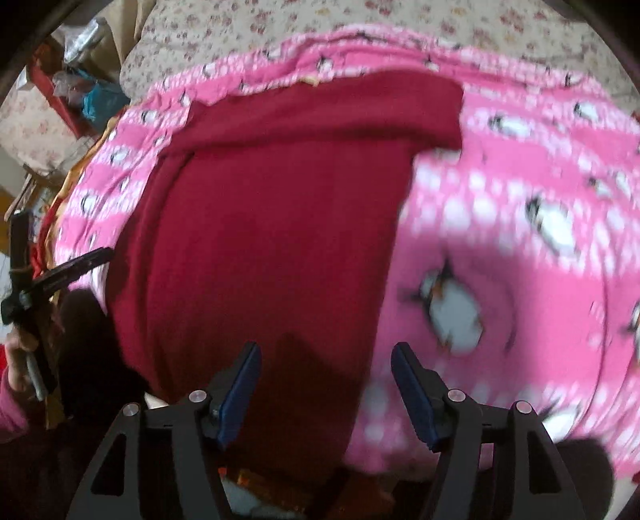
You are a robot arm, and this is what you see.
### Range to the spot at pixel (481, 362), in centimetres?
about 10.9 cm

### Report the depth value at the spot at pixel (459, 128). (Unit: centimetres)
about 14.7 cm

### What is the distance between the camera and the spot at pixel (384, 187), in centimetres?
about 15.3 cm

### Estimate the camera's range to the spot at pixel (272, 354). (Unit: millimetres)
about 143 mm

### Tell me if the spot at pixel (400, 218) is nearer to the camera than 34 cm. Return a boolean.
true

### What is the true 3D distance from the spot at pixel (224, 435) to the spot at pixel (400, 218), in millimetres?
about 145 mm

